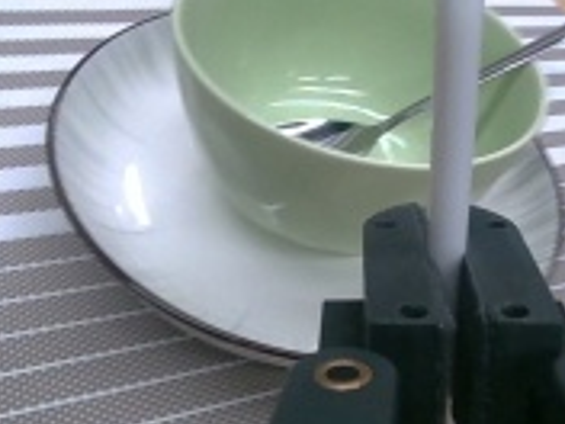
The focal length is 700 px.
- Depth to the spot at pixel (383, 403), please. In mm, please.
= 66
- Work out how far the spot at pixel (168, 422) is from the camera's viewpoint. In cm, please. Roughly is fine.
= 20
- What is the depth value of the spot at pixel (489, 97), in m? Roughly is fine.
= 0.24
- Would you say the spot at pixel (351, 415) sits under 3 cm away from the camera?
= No
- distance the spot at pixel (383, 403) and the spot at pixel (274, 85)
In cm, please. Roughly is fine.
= 21
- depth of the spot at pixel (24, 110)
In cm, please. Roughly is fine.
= 28
